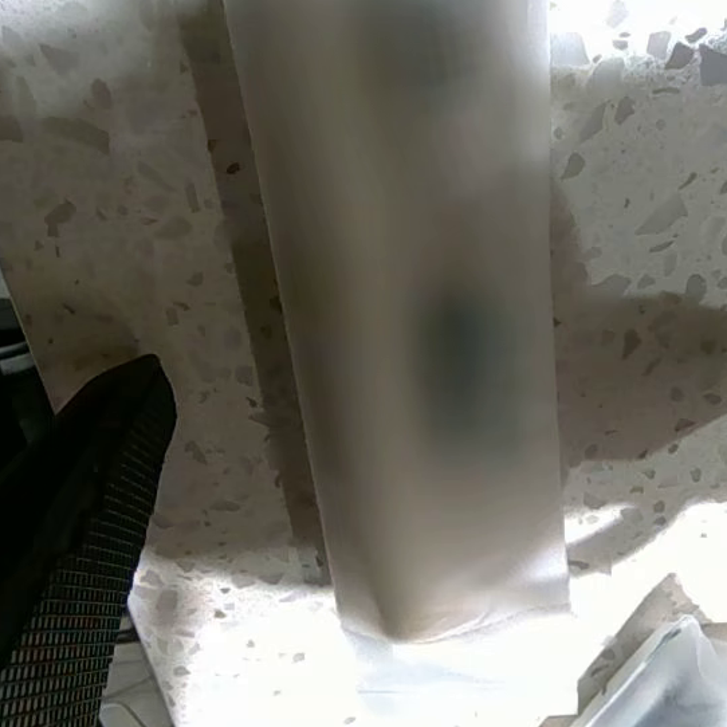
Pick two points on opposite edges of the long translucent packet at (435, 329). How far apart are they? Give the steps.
Actual span ≈ 3.8 cm
Edge pixels: (287, 337), (552, 324)
Span in the image = √((552 - 287)² + (337 - 324)²) = 265 px
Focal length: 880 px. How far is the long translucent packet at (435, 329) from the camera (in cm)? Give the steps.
Distance from the camera = focal length · actual span / span in the image = 880 · 3.8 / 265 = 12.6 cm
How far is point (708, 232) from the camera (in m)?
0.12
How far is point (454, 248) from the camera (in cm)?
12.0
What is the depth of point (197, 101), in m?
0.11
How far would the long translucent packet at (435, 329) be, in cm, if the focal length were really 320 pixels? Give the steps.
Distance from the camera = focal length · actual span / span in the image = 320 · 3.8 / 265 = 4.6 cm
